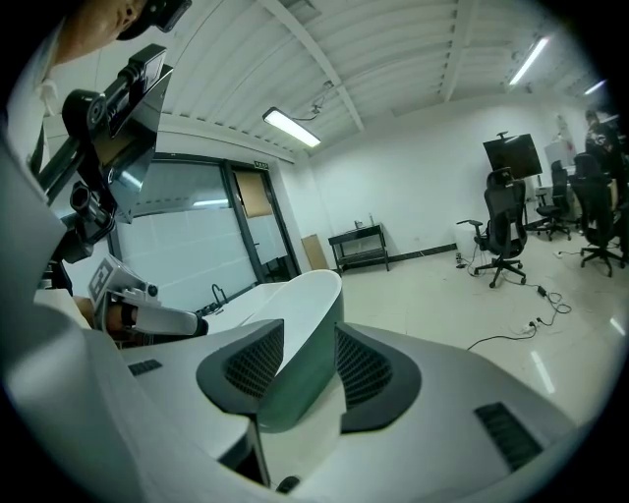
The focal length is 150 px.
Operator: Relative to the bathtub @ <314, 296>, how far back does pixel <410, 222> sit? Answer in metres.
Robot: 1.10 meters.
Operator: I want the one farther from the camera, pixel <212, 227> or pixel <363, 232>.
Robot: Pixel <363, 232>.
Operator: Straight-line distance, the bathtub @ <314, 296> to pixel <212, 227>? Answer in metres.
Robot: 1.56 meters.
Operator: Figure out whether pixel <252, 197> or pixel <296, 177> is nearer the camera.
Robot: Pixel <252, 197>.
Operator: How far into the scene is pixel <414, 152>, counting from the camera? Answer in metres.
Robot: 2.01 meters.
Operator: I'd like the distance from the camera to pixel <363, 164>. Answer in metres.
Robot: 2.51 meters.
